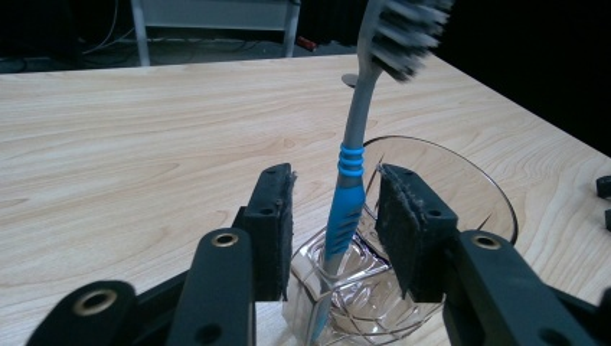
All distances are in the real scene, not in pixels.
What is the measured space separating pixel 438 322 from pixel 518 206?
0.575ft

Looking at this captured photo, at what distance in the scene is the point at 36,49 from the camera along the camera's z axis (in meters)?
1.33

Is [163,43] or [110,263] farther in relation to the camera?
[163,43]

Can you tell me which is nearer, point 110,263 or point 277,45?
point 110,263

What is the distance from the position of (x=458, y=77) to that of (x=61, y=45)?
151.2 cm

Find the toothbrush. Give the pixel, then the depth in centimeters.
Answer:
[350,180], 8.4 centimeters

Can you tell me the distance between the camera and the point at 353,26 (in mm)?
2384

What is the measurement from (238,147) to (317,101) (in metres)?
0.14

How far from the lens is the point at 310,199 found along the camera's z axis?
26.0cm

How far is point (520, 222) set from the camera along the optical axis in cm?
29.1

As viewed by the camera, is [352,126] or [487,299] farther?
[352,126]

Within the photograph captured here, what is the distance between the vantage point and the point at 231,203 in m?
0.24

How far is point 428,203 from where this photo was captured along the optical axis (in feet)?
0.26

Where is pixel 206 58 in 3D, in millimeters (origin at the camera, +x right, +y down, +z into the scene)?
(-576, -669, 1814)

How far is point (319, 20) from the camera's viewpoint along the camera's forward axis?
2.23 metres

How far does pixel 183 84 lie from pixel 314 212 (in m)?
0.22

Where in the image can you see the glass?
(448, 170)

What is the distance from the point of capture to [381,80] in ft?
1.53

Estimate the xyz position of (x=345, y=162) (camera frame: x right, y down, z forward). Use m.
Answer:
(0.010, -0.003, 0.083)
